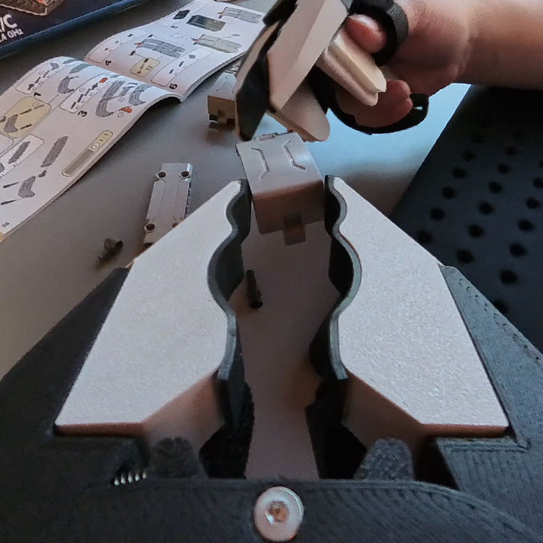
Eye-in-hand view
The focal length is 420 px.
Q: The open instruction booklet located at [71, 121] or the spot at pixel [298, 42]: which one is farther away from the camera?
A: the open instruction booklet located at [71, 121]
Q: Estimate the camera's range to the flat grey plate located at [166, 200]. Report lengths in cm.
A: about 27.9 cm
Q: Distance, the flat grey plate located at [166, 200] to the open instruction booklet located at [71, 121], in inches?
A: about 4.7 in
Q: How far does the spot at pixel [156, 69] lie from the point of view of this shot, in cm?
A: about 37.0 cm
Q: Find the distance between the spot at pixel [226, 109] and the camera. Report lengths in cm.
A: about 32.3 cm
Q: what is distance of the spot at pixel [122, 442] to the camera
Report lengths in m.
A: about 0.067 m
